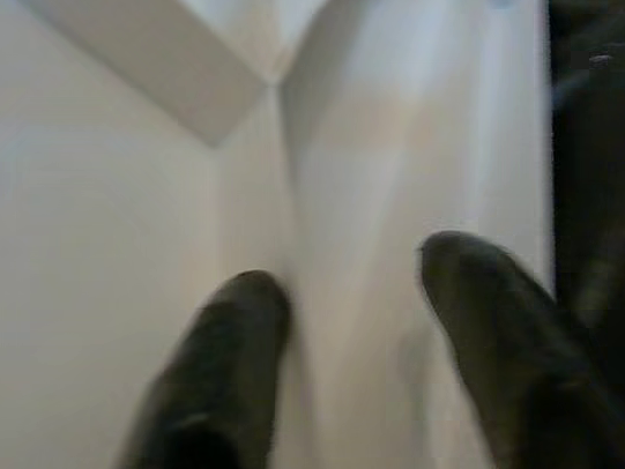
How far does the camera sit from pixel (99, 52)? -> 122 mm
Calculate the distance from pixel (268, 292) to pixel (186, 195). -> 35 mm
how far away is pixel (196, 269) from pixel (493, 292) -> 67 mm
